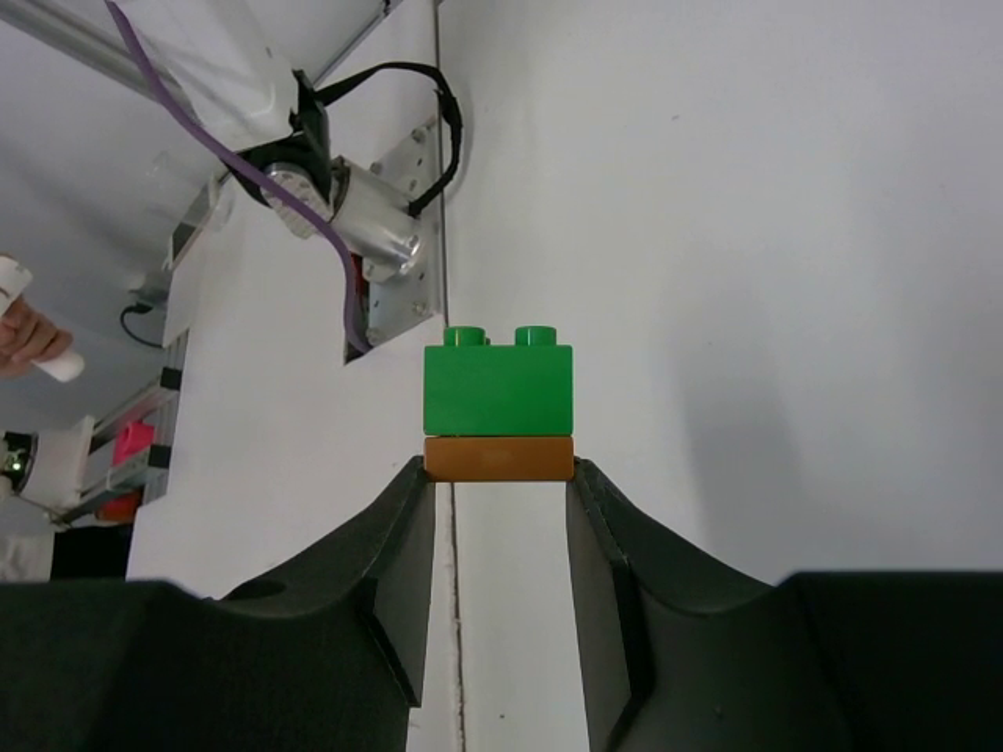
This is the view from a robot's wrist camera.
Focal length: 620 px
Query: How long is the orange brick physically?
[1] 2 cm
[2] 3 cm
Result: 2
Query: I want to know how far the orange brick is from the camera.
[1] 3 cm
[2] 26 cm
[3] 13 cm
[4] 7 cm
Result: 3
